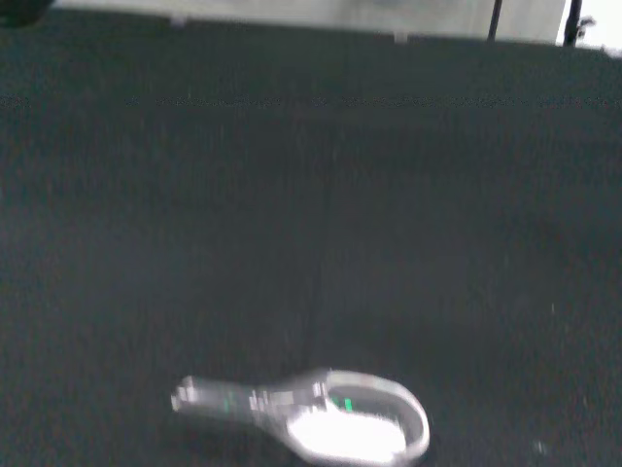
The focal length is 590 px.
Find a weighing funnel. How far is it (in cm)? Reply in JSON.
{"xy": [320, 418], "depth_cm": 26.3}
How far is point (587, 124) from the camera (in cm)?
57.7
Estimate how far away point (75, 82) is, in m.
0.595
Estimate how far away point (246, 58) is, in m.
0.687
